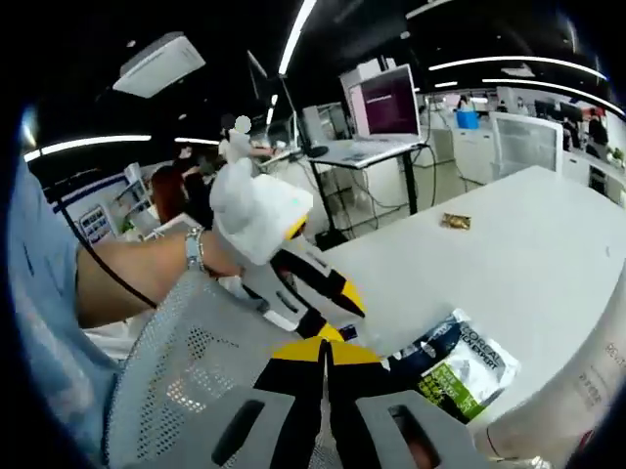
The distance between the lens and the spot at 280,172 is one thousand five hundred thirty-eight millimetres.
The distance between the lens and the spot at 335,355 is eighty-six millimetres.
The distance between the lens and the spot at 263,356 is one hundred eighty millimetres.
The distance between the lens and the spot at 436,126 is two thousand four hundred ten millimetres.
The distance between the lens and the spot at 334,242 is one thousand six hundred fifty millimetres.
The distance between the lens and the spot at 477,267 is two hundred fifty-one millimetres.
